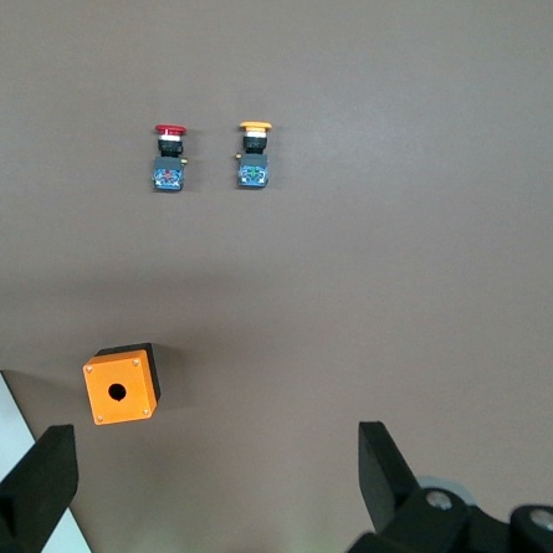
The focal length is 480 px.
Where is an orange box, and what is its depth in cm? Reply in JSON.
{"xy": [123, 385], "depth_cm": 58.0}
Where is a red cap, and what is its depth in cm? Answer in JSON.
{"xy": [167, 129], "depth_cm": 57.6}
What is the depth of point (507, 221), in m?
0.610
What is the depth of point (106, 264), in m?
0.626
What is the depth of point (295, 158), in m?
0.605
